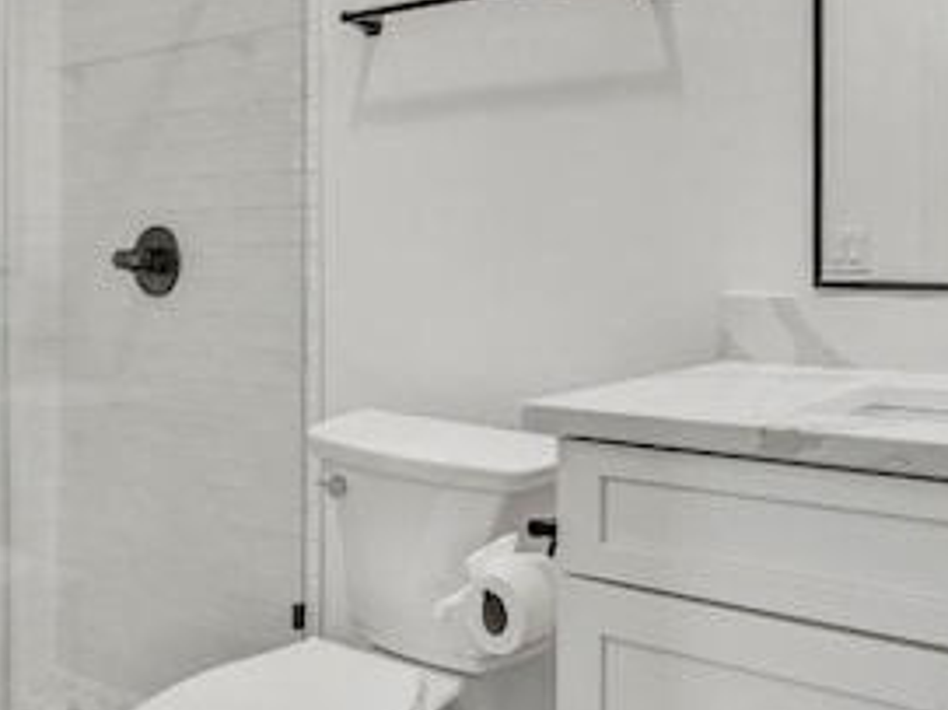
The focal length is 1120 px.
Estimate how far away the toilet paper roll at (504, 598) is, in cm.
144.0
